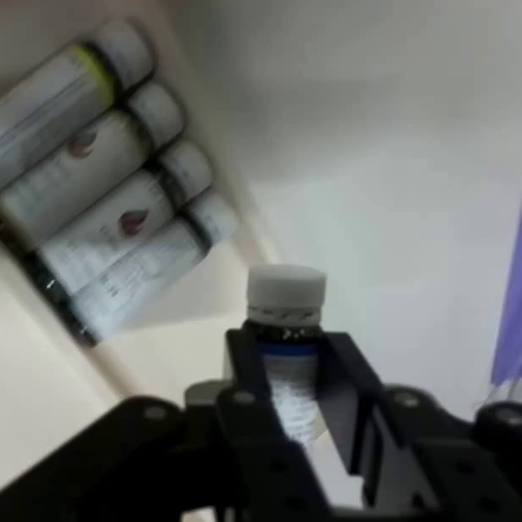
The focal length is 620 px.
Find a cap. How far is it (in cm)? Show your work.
Position in the image: (287, 288)
Edge pixels: (246, 292), (324, 298)
Size in the image = √((324 − 246)² + (298 − 292)²) = 78 px
Physical size ≈ 2.2 cm
Depth = focal length × physical size ÷ size in the image = 620 × 2.2 ÷ 78 = 17.5 cm
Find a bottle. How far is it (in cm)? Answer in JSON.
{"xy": [291, 381], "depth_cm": 16.8}
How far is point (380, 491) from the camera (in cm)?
12.6
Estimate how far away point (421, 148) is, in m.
0.322
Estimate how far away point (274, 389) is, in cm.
16.9
